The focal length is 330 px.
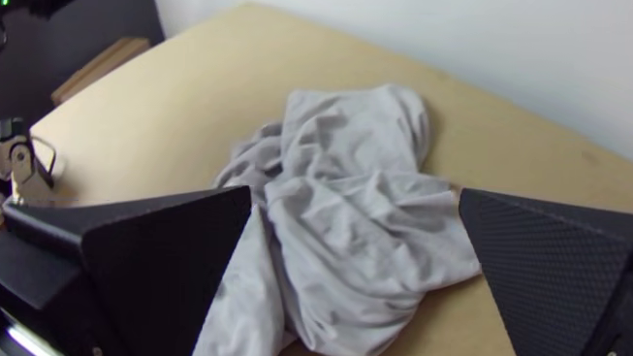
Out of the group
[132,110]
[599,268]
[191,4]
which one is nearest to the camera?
[599,268]

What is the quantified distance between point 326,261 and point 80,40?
1.700m

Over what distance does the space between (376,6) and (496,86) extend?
280 millimetres

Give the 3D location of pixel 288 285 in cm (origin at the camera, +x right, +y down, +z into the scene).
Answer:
(-2.8, 10.3, 30.6)

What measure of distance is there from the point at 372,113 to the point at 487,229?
408 mm

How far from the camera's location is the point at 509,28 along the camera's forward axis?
1.407ft

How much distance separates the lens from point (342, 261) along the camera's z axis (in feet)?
1.026

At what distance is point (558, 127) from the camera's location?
0.436 metres

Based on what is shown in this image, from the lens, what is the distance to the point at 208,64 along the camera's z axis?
0.636m

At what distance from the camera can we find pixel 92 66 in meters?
1.266

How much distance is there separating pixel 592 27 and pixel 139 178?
28.08 inches

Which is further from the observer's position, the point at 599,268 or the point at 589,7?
the point at 589,7

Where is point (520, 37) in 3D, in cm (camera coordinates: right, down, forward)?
(32.5, -21.5, 42.5)

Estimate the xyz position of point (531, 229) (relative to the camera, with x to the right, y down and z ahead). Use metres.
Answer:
(0.048, 0.014, 0.065)

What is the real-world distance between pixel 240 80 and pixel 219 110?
83 mm

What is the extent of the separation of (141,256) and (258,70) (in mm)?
588

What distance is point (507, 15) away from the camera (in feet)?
1.362

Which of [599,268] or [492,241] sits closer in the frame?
[599,268]

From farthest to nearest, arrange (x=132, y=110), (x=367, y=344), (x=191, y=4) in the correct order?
(x=191, y=4)
(x=132, y=110)
(x=367, y=344)

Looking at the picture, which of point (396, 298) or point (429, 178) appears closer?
point (396, 298)

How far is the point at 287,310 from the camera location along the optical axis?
293mm

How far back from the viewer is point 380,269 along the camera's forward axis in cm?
30.9

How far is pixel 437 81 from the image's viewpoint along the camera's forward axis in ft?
1.757
